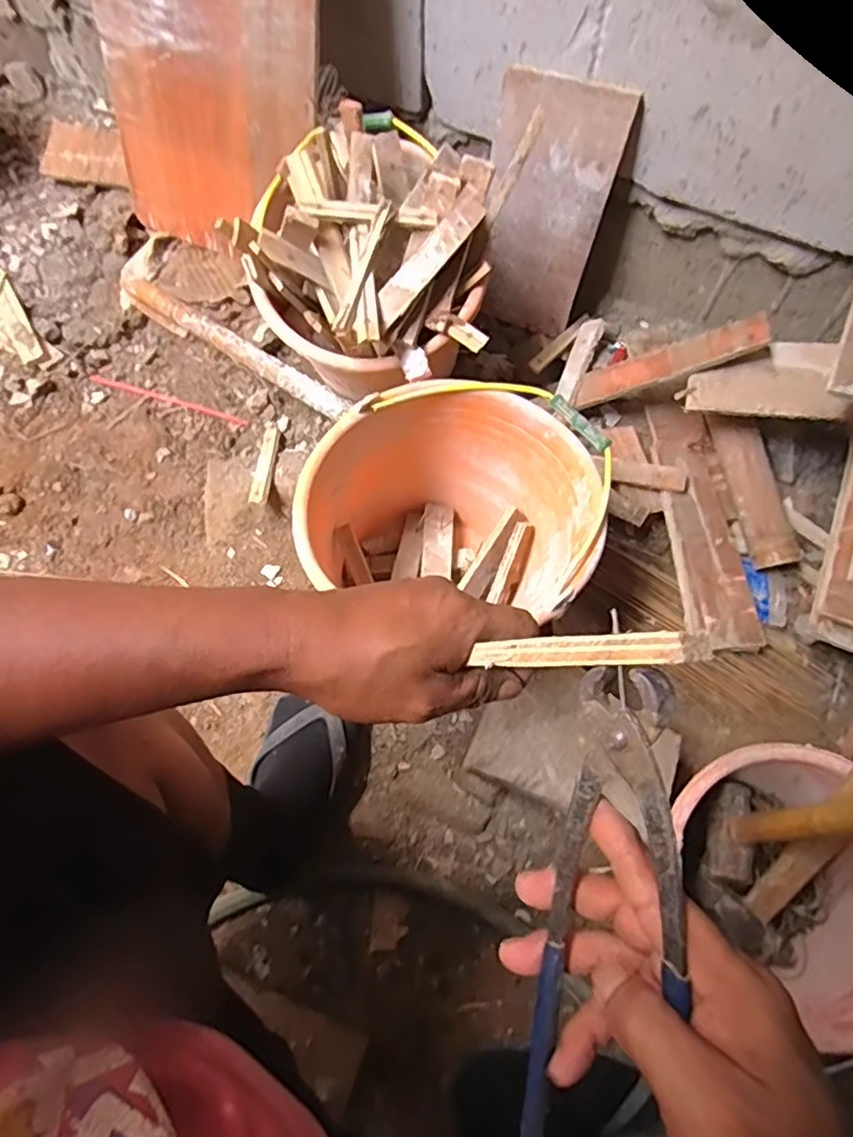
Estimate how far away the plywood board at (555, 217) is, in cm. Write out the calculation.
Edge pixels: (577, 79), (522, 328)
True span ≈ 35.0 cm
Span in pixels = √((577 − 522)² + (328 − 79)²) = 255 px
Focal length ≈ 610 px
Distance from the camera = focal length × true span / span in pixels = 610 × 35.0 / 255 = 83.7 cm
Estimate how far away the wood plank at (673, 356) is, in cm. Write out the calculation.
Edge pixels: (575, 401), (771, 334)
True span ≈ 27.9 cm
Span in pixels = √((771 − 575)² + (401 − 334)²) = 207 px
Distance from the camera = focal length × true span / span in pixels = 610 × 27.9 / 207 = 82.2 cm
